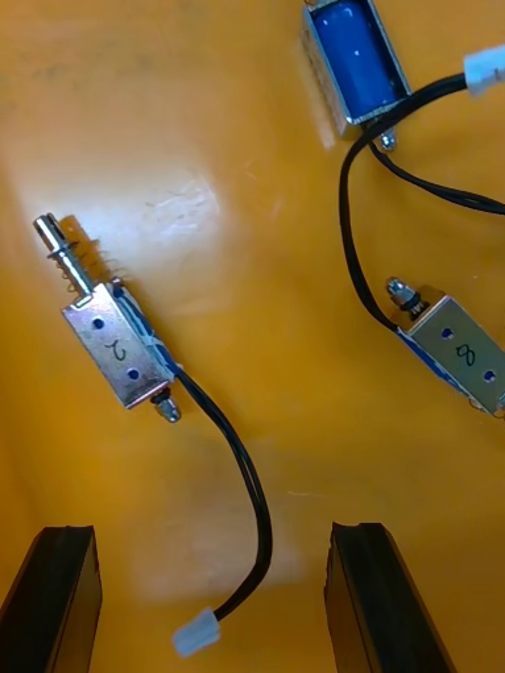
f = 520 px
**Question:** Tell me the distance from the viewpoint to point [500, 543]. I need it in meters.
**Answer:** around 0.151 meters

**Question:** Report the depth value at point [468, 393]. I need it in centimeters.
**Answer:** around 12.9 centimeters

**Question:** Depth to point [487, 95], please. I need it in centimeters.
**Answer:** around 12.8 centimeters

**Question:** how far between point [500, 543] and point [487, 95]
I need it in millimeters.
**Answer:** around 120 millimeters

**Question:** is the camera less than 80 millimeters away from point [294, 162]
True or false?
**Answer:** false

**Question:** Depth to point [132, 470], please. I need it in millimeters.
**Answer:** around 149 millimeters

